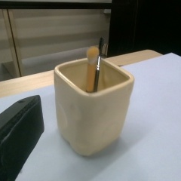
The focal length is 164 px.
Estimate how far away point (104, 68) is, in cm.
24.5
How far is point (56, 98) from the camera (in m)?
0.22
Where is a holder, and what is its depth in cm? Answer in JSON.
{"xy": [93, 109], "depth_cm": 17.4}
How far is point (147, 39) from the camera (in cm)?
135.6
